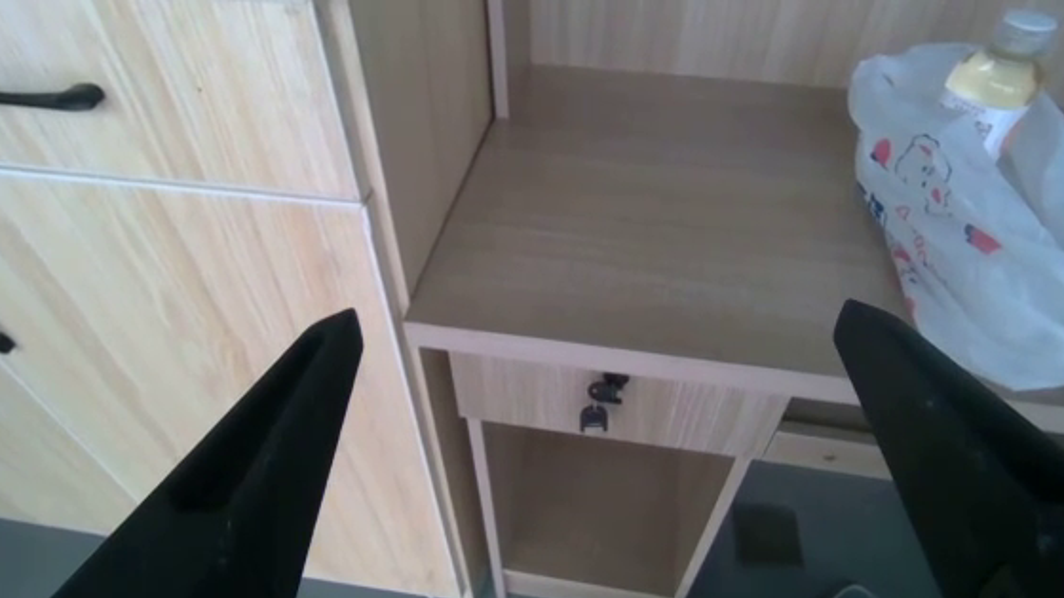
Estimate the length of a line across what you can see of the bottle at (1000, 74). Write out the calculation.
Real span ≈ 5.7 cm
Edges: (969, 56), (1036, 95)
Apparent span = √((1036 - 969)² + (95 - 56)²) = 78 px
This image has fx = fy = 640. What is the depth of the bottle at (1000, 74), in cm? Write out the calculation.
Depth = focal length × real span / apparent span = 640 × 5.7 / 78 = 46.8 cm
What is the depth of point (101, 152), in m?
0.419
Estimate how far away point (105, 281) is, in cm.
51.6
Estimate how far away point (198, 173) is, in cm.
41.9
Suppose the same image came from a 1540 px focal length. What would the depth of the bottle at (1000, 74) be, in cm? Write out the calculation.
Depth = focal length × real span / apparent span = 1540 × 5.7 / 78 = 112.5 cm
